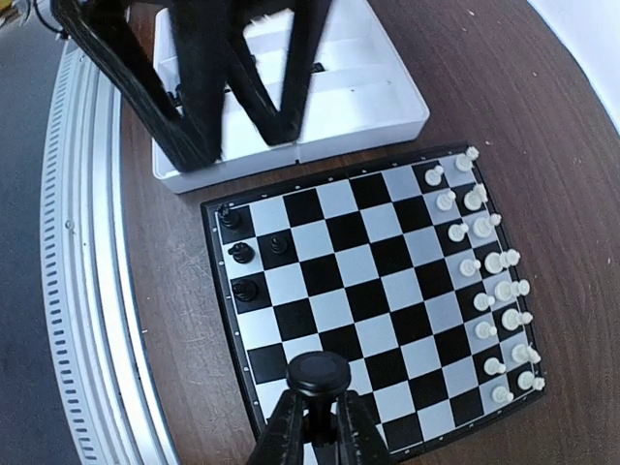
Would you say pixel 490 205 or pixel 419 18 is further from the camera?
pixel 419 18

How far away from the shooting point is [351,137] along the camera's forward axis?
0.971 ft

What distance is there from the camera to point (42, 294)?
0.929ft

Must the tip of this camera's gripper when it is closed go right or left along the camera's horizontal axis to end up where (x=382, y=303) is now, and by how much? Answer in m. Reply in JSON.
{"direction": "right", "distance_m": 0.056}

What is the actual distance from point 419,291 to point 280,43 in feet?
1.048

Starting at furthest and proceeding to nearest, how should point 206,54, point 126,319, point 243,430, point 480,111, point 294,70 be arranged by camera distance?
1. point 480,111
2. point 126,319
3. point 243,430
4. point 294,70
5. point 206,54

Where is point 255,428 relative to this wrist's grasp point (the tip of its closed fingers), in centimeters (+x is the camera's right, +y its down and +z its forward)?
(-5.3, 11.6, 15.3)

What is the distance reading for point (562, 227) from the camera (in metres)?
0.310

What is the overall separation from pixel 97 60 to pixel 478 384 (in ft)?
1.111

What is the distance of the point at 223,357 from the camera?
0.276 meters

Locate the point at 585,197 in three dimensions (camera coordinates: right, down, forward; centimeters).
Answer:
(34.7, -4.2, 32.1)

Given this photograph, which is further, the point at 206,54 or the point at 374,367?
the point at 374,367

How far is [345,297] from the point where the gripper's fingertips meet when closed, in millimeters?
185

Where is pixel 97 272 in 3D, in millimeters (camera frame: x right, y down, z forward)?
(-230, 45, 294)

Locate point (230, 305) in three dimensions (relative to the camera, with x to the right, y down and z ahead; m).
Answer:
(-0.073, 0.065, 0.273)

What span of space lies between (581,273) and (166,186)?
48.0 cm

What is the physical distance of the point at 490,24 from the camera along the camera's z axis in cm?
39.4

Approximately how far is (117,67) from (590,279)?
45.6cm

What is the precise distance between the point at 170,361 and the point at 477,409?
290mm

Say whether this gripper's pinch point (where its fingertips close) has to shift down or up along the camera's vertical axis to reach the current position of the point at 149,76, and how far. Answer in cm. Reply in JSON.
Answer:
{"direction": "up", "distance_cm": 9.9}

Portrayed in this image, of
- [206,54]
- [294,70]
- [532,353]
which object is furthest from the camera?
[532,353]

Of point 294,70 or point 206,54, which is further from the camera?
point 294,70

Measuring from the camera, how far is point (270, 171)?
0.323m

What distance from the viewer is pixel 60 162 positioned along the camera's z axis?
326 mm

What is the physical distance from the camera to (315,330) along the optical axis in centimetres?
26.8

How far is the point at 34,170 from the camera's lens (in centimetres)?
32.3

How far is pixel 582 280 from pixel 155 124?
0.426 m
